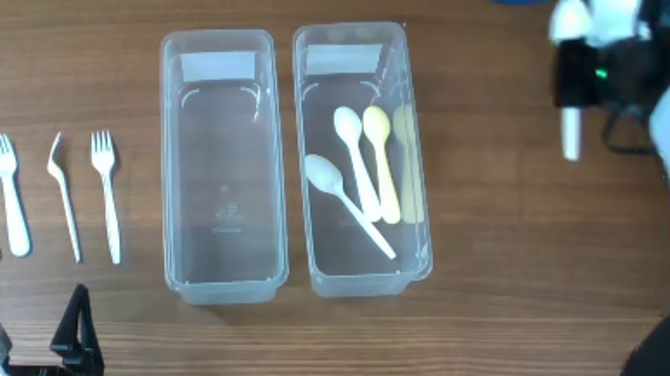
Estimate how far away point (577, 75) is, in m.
0.753
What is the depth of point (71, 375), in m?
0.715
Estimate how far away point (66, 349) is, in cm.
67.2
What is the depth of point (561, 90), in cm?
75.6
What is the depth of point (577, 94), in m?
0.757
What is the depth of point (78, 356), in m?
0.683
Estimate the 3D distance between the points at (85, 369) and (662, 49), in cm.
52.9
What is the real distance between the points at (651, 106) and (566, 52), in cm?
16.2
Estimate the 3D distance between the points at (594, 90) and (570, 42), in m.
0.051
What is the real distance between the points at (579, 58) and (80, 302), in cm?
52.1
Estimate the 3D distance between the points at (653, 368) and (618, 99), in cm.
31.0
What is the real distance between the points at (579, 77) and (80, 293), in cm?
51.3
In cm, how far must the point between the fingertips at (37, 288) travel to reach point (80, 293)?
5.3
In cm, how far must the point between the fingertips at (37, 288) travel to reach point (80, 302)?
5.6
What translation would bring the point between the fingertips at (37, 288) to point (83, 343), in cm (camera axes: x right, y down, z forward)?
4.9, 5.0, -2.1
